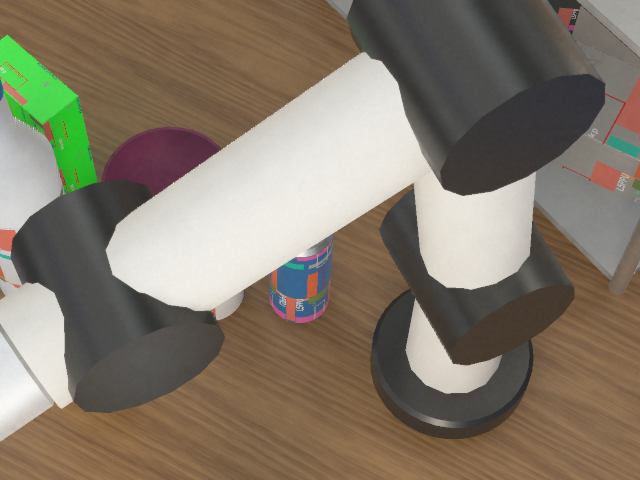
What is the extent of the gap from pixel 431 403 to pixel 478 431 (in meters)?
0.048

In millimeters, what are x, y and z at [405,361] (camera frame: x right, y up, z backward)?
(72, -102, -1219)

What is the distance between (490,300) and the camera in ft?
3.340

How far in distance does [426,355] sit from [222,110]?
34.9 centimetres

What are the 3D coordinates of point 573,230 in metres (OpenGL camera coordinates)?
(0.230, 0.009, -1.312)

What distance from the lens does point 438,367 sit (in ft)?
3.837

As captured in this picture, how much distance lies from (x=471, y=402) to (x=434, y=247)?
9.96 inches

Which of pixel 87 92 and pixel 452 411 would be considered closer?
pixel 452 411

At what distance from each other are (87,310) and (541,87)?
0.319 m

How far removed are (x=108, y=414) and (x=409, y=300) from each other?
0.275 m

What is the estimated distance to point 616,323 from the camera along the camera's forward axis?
1.279m

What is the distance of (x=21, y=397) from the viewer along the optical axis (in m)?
0.908

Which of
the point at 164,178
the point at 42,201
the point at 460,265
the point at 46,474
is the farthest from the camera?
the point at 164,178

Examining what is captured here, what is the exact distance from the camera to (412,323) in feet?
3.832

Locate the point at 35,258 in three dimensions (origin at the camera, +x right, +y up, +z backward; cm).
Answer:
(-18.2, -1.2, -92.6)

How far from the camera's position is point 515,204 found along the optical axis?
3.019 feet

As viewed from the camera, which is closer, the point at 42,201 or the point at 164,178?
the point at 42,201

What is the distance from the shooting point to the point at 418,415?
1.199m

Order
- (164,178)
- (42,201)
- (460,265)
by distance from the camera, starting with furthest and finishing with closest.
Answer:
(164,178)
(42,201)
(460,265)

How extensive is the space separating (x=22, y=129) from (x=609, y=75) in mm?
539

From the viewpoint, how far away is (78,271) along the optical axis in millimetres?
905

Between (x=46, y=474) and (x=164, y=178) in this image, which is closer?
(x=46, y=474)

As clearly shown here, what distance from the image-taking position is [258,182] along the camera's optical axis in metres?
0.847
